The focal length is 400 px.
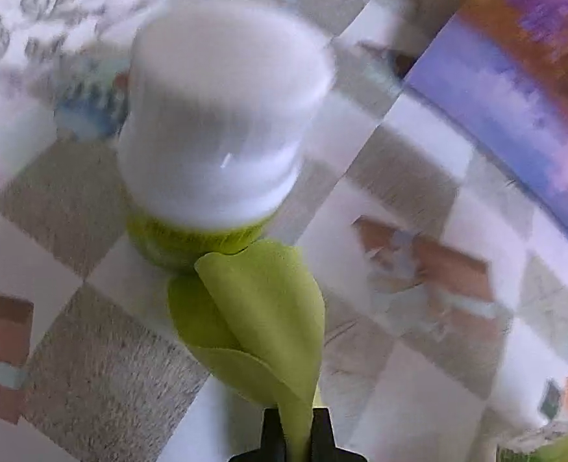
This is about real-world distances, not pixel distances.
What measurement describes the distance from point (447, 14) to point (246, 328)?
11.61 inches

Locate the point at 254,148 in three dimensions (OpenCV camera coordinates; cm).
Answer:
(-0.7, -2.0, 9.3)

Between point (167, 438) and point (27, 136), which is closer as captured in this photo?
point (167, 438)

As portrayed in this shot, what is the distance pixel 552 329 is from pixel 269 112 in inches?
9.73

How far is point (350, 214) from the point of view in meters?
0.21

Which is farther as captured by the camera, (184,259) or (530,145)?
(530,145)

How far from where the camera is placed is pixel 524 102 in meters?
0.24

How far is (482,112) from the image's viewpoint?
26.2 centimetres

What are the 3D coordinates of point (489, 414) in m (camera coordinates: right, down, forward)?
(0.114, 0.094, 0.179)

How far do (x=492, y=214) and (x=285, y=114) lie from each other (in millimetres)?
215

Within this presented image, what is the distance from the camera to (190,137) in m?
0.09

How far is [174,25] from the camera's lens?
90 mm

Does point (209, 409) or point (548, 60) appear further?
point (548, 60)

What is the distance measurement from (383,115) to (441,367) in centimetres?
16.6

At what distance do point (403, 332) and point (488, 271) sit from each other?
0.08 m

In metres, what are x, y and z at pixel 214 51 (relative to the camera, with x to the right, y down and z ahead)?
(-0.016, -0.044, 0.088)

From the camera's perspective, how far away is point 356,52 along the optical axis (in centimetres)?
28.8

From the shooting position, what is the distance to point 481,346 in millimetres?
197

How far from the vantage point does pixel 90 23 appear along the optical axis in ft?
0.75

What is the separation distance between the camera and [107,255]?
16.2 centimetres

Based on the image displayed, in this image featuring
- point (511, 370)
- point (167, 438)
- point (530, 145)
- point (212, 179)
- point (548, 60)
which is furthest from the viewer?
point (530, 145)

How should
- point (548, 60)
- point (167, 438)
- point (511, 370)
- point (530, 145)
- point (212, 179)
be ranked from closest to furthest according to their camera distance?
1. point (212, 179)
2. point (167, 438)
3. point (511, 370)
4. point (548, 60)
5. point (530, 145)

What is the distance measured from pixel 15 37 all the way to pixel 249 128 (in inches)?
9.75
